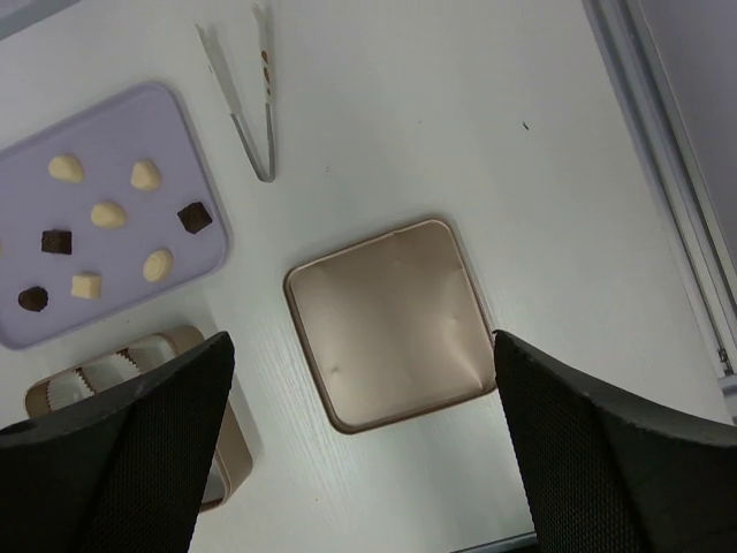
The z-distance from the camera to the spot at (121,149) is 496 mm.
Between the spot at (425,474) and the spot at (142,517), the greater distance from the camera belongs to the spot at (425,474).
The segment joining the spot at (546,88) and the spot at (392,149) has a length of 161 mm.
